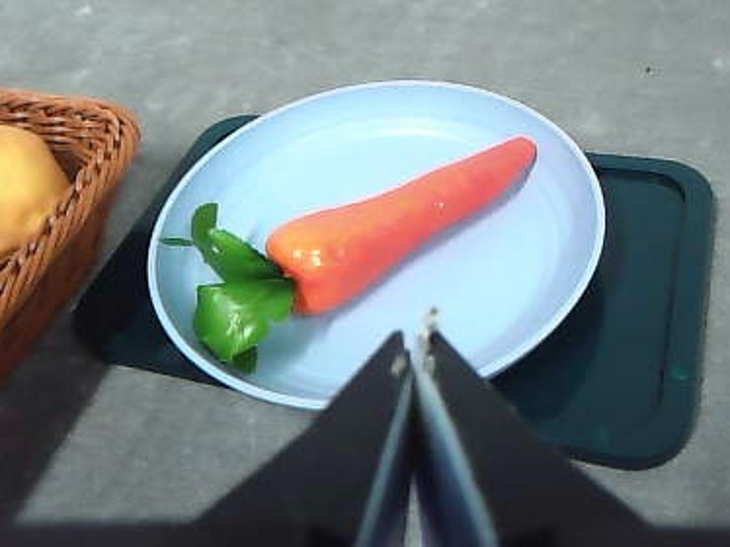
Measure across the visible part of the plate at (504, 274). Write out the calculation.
Physical span ≈ 19.3 cm
Edges: (149, 281), (602, 197)
Span in pixels = √((602 − 149)² + (281 − 197)²) = 461 px
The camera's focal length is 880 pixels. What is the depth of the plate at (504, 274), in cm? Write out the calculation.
Distance from the camera = focal length × physical span ÷ span in pixels = 880 × 19.3 ÷ 461 = 36.8 cm
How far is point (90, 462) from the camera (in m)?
0.345
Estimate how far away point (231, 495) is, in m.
0.085
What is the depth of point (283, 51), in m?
0.545
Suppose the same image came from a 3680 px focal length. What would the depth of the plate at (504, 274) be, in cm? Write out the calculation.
Distance from the camera = focal length × physical span ÷ span in pixels = 3680 × 19.3 ÷ 461 = 154.1 cm
